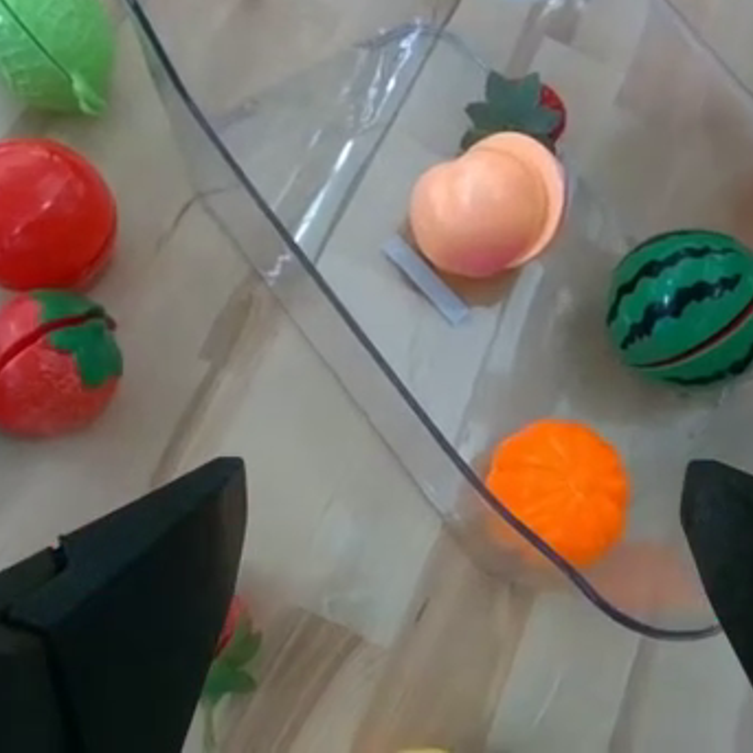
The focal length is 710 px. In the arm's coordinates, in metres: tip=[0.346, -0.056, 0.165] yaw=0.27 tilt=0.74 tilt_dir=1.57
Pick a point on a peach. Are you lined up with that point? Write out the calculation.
Peach: pixel (488, 205)
Going straight down, the gripper lands at: (326, 569)
Error right in the picture ≈ 0.049 m
Error up in the picture ≈ 0.127 m
Picture right, in the arm's axes = (cos(yaw), sin(yaw)) = (cos(0.27), sin(0.27)) = (0.964, 0.267)
Picture up, in the arm's axes = (-sin(yaw), cos(yaw)) = (-0.267, 0.964)
Move = error right × picture right + error up × picture up = 0.049 × (0.964, 0.267) + 0.127 × (-0.267, 0.964) = (0.013, 0.136) m
Target = tip + move = (0.346, -0.056) + (0.013, 0.136) = (0.359, 0.080) m
Distance to move = √(0.013² + 0.136²) = 0.137 m
Lined up (within 0.02 m)? 0.137 ≥ 0.02, so no
